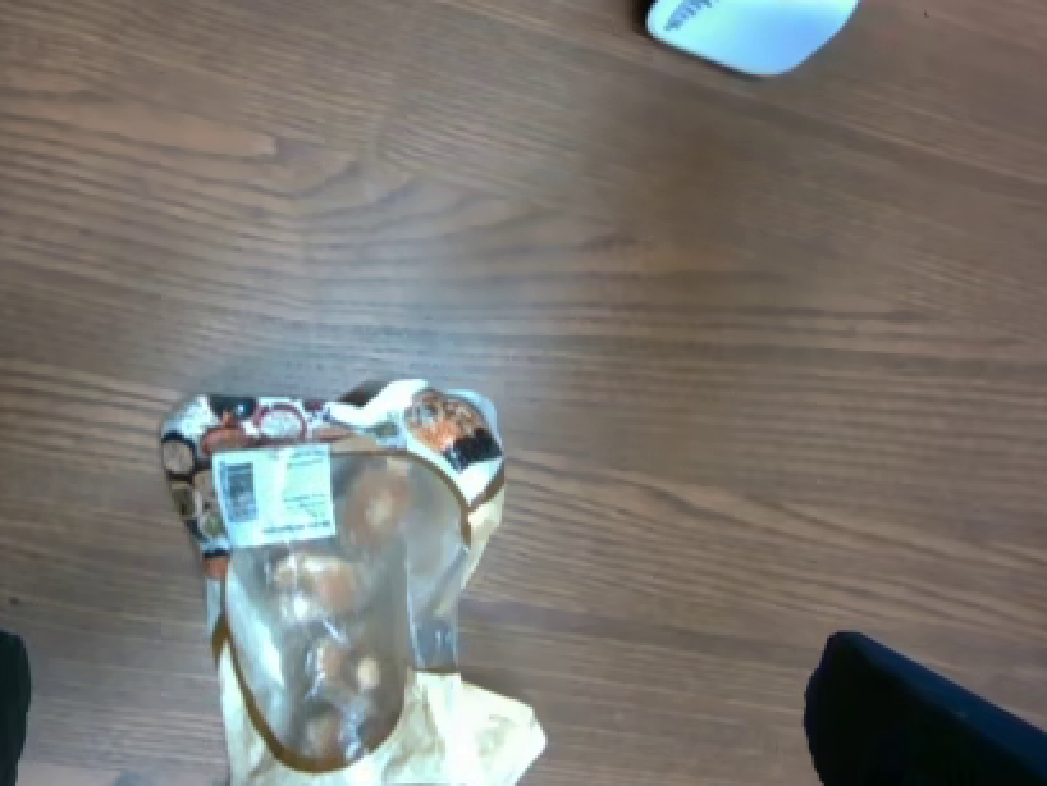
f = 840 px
Question: Is the width of the white barcode label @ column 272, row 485 under 3 in? Return JSON.
Answer: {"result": true}

Question: If the camera stays put, does the white barcode label need to go right or left to end up horizontally centred? Return JSON.
Answer: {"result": "right"}

